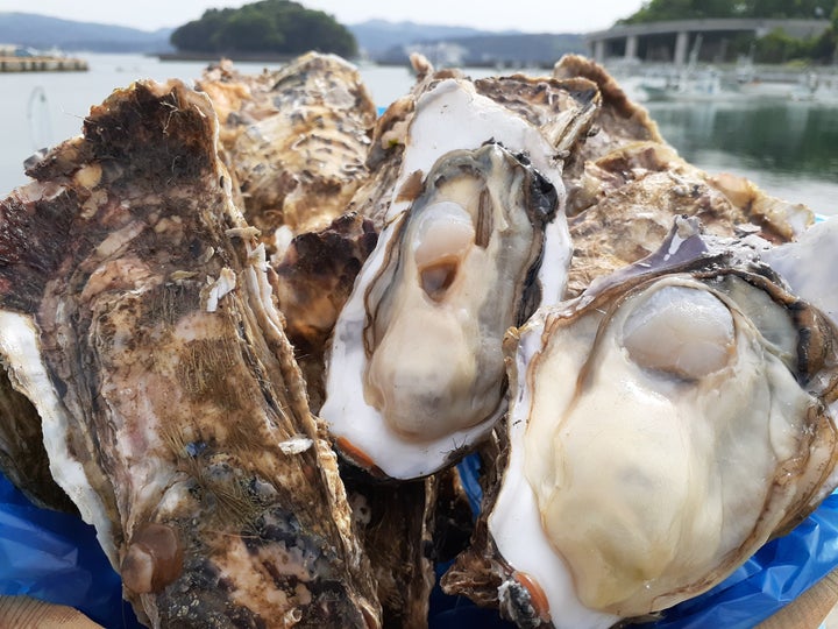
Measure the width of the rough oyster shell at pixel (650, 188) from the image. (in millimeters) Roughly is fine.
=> 69mm.
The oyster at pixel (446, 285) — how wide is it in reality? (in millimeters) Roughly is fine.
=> 69mm.
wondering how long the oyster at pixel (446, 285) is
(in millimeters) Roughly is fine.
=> 139mm.
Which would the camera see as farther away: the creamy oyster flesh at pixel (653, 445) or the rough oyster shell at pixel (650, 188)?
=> The rough oyster shell.
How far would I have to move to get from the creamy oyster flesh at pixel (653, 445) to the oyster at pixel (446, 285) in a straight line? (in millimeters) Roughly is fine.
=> 92mm.
